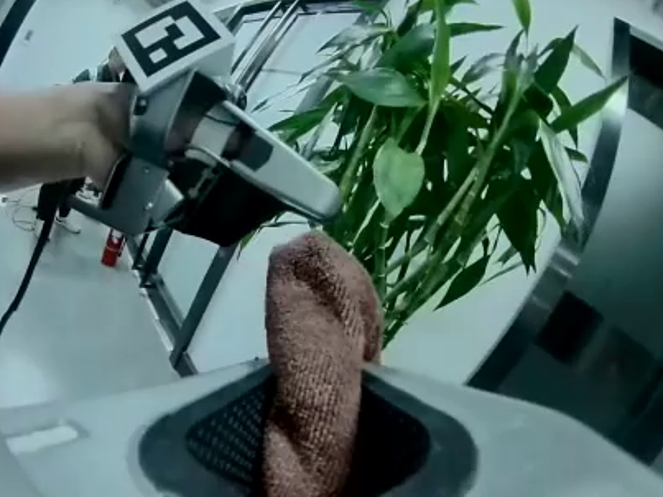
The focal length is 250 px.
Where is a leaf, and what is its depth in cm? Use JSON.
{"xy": [398, 170], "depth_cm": 26.7}
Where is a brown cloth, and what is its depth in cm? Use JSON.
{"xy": [321, 301], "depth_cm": 9.1}
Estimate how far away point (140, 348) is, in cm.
137.3
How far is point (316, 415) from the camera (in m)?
0.07
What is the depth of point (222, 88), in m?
0.12
